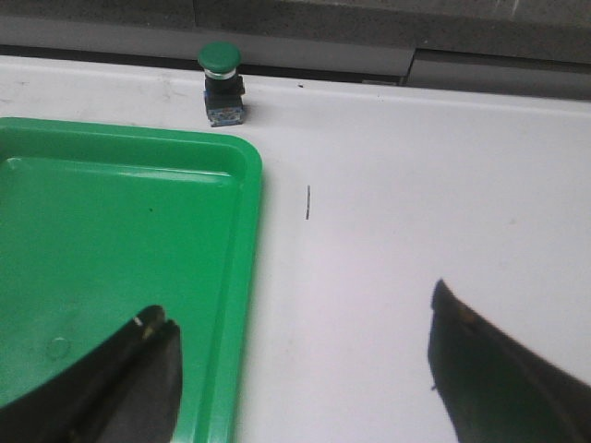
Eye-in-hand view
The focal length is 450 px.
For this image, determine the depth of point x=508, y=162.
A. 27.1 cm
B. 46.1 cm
B
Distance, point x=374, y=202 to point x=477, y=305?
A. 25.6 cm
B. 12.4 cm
B
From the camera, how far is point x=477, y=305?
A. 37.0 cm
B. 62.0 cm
A
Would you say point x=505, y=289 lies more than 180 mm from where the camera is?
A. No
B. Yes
B
